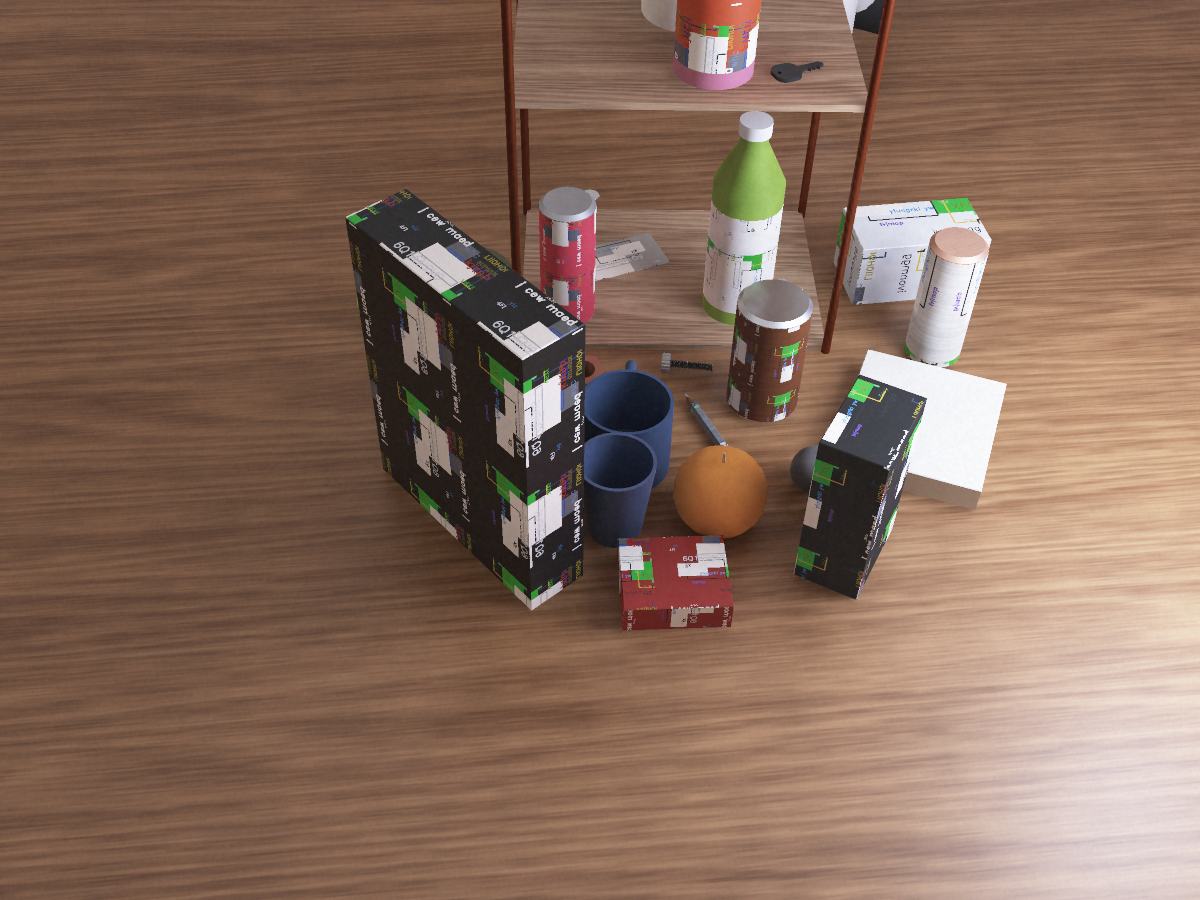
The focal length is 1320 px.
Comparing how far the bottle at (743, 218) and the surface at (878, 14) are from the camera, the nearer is the bottle at (743, 218).
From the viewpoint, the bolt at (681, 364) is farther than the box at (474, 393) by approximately 0.30 m.
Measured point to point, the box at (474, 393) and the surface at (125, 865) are 0.41 m apart.
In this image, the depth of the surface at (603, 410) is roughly 1.18 m.
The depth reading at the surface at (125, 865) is 0.91 m.
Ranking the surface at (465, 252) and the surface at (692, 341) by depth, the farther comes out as the surface at (692, 341).
